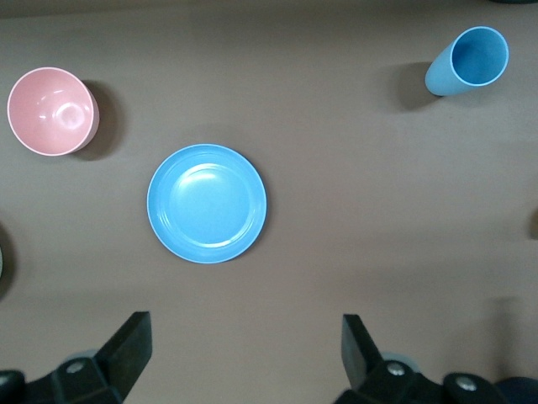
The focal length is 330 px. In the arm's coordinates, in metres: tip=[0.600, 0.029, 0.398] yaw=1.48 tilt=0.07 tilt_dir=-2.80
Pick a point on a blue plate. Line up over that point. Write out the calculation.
Blue plate: at (206, 193)
Spot straight below the gripper: (269, 226)
Gap right in the picture ≈ -0.108 m
Gap up in the picture ≈ 0.058 m
Picture right, in the arm's axes = (cos(yaw), sin(yaw)) = (cos(1.48), sin(1.48)) = (0.091, 0.996)
Picture up, in the arm's axes = (-sin(yaw), cos(yaw)) = (-0.996, 0.091)
Move = gap right × picture right + gap up × picture up = -0.108 × (0.091, 0.996) + 0.058 × (-0.996, 0.091) = (-0.068, -0.102) m
New position = tip + move = (0.600, 0.029) + (-0.068, -0.102) = (0.532, -0.073) m
Distance to move = √((-0.068)² + (-0.102)²) = 0.123 m
Lined up already (within 0.02 m)? 0.123 ≥ 0.02, so no
